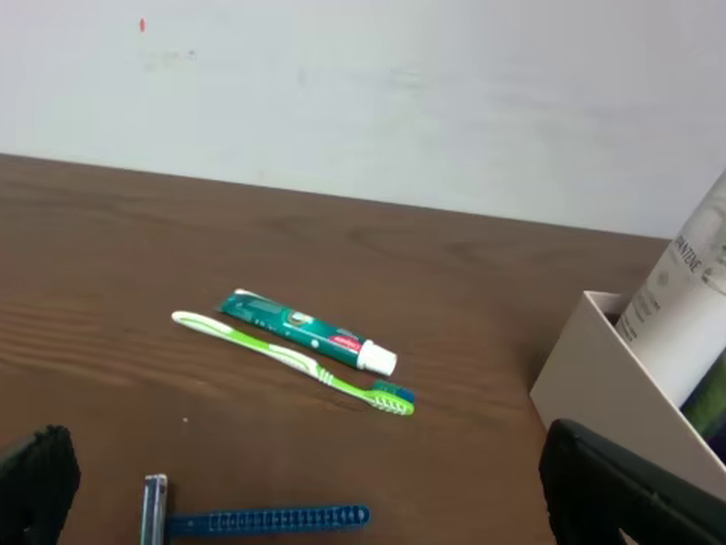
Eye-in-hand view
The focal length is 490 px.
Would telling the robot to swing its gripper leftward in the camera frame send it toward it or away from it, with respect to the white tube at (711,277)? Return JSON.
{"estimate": "away from it"}
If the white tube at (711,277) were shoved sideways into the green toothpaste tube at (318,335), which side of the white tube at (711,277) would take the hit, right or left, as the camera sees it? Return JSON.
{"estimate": "left"}
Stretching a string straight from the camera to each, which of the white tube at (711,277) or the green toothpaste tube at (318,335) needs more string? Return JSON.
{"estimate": "the green toothpaste tube"}
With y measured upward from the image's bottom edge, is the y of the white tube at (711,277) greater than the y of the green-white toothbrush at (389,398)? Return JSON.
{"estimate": "yes"}
